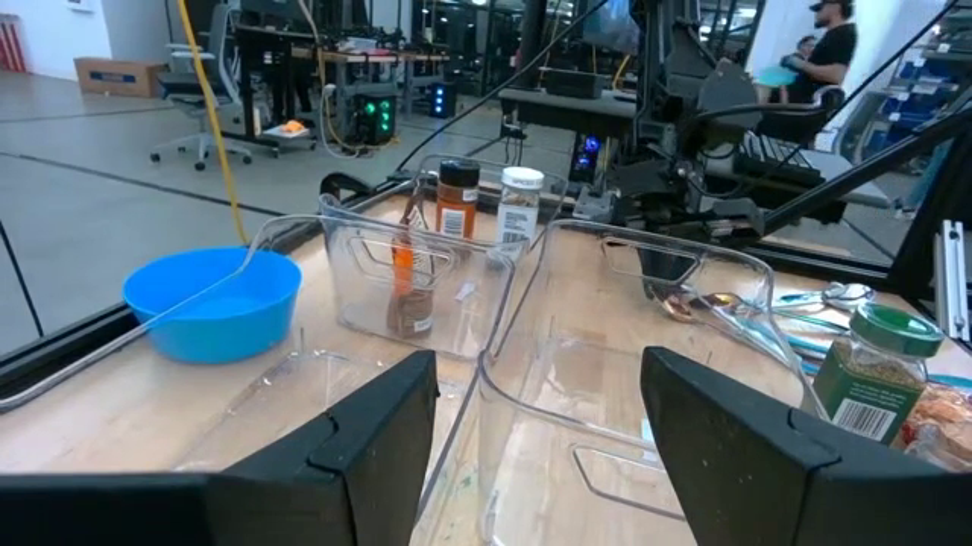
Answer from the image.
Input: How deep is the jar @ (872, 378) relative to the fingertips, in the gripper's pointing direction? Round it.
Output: About 0.17 meters, forward only.
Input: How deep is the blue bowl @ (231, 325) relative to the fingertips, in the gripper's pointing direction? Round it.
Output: About 0.21 meters, forward only.
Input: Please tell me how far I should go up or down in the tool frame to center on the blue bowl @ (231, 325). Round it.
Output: It's 0.09 meters down in the gripper's frame.
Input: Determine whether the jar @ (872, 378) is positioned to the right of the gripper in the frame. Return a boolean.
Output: True
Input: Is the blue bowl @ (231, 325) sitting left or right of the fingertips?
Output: Left, I think.
